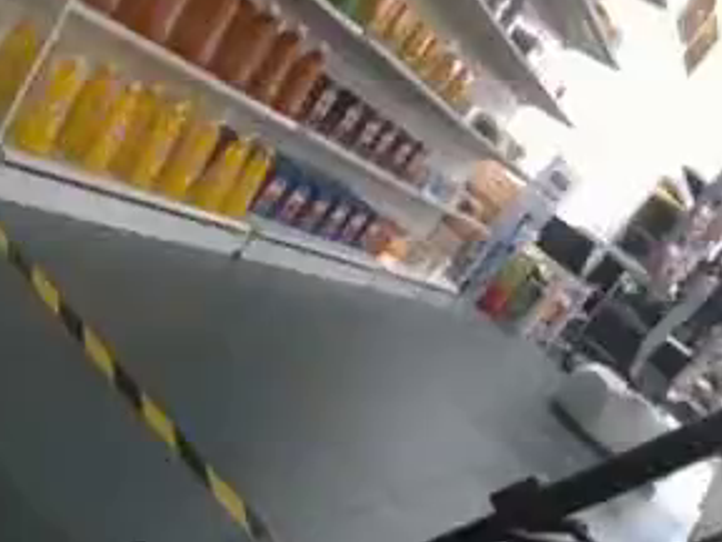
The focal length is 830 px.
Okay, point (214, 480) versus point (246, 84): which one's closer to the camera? point (214, 480)
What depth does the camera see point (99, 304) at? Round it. ~1.6 meters
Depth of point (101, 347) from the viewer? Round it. ~1.4 meters
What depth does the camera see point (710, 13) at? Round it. ~4.8 meters
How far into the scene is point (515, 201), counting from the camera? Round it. ~4.1 meters
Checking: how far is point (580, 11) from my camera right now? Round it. ~3.2 meters
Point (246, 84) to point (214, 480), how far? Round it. ~1.1 meters
